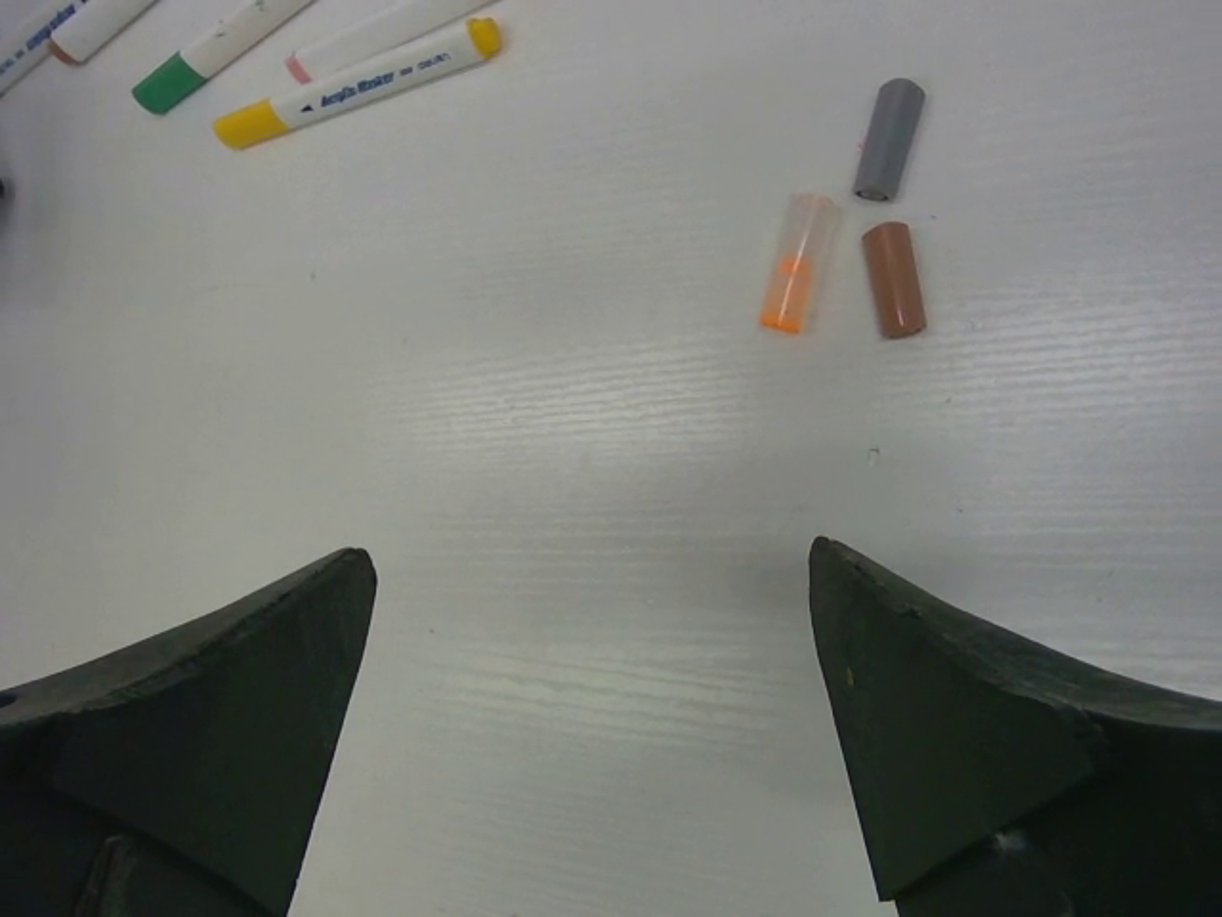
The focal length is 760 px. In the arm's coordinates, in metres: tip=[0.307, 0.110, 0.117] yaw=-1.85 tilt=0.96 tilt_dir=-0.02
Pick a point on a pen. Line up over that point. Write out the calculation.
Pen: at (363, 79)
Going straight down, the gripper lands at: (703, 536)
Error right in the image ≈ -0.115 m
Error up in the image ≈ 0.162 m
Image right, in the arm's axes = (cos(yaw), sin(yaw)) = (cos(-1.85), sin(-1.85)) = (-0.276, -0.961)
Image up, in the arm's axes = (-sin(yaw), cos(yaw)) = (0.961, -0.276)
Move = error right * image right + error up * image up = -0.115 * (-0.276, -0.961) + 0.162 * (0.961, -0.276) = (0.187, 0.066) m
New position = tip + move = (0.307, 0.110) + (0.187, 0.066) = (0.494, 0.176) m
Distance to move = sqrt(0.187^2 + 0.066^2) = 0.198 m
Lined up before the move (within 0.02 m)? 0.198 >= 0.02, so no
